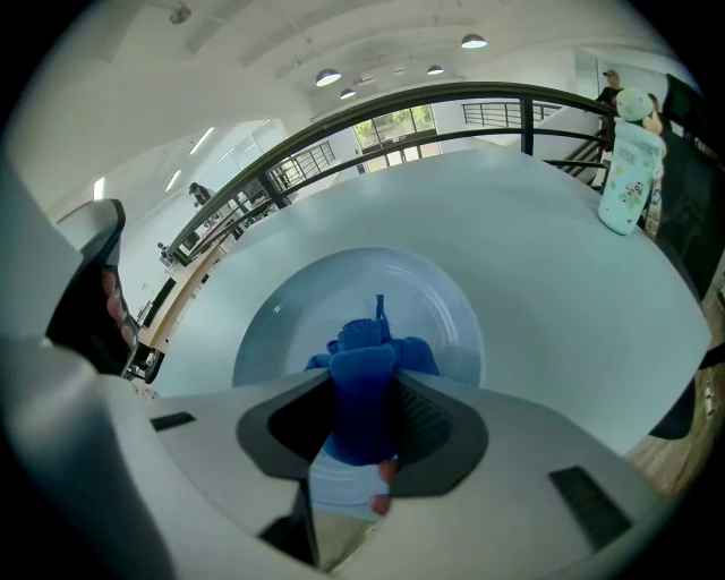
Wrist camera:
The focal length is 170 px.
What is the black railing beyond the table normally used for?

Keeping people from falling

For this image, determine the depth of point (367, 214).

It's 37 centimeters away.

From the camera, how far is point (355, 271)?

22 centimeters from the camera.

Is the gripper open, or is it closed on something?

The gripper is closed around a blue object.

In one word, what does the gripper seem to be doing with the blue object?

Holding

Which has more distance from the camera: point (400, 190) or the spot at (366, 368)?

Point (400, 190) lies farther out.

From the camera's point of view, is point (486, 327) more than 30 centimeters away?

No.

